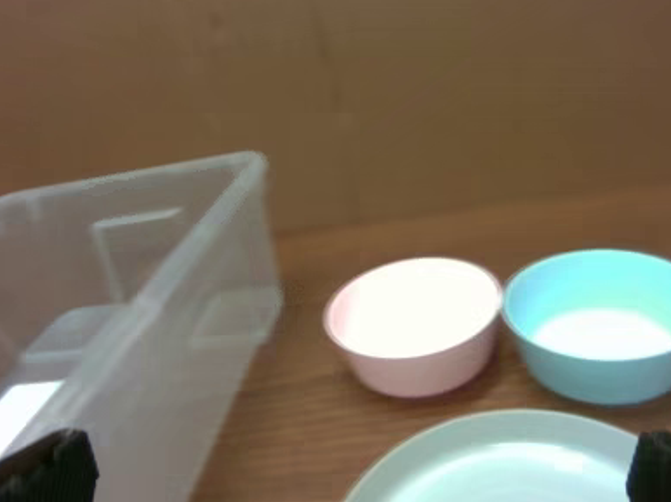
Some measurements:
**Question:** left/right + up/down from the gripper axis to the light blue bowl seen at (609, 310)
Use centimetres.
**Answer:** 17.8 cm right and 12.8 cm down

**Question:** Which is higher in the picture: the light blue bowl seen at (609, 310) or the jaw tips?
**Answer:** the light blue bowl seen at (609, 310)

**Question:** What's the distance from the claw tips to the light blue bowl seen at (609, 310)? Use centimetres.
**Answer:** around 35.1 cm

